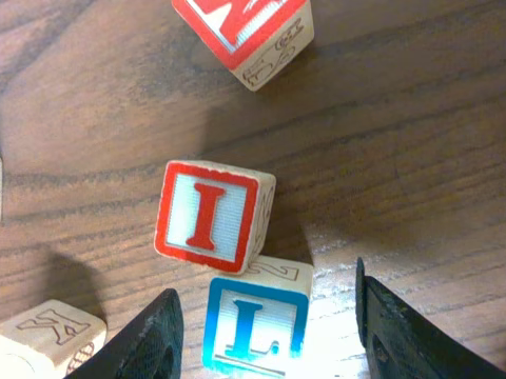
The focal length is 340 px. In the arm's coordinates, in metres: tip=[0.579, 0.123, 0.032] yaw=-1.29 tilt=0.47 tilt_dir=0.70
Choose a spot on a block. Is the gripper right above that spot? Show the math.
Block: at (216, 195)
Going straight down, the gripper lands at: (262, 306)
Gap right in the image: about -0.014 m
Gap up in the image: about 0.032 m
Image right, in the arm's axes = (cos(yaw), sin(yaw)) = (cos(-1.29), sin(-1.29)) = (0.277, -0.961)
Image up, in the arm's axes = (-sin(yaw), cos(yaw)) = (0.961, 0.277)
Move = gap right * image right + gap up * image up = -0.014 * (0.277, -0.961) + 0.032 * (0.961, 0.277) = (0.027, 0.022) m
New position = tip + move = (0.579, 0.123) + (0.027, 0.022) = (0.606, 0.145) m
Distance to move = sqrt(0.027^2 + 0.022^2) = 0.035 m
Lined up (within 0.02 m)? 0.035 >= 0.02, so no
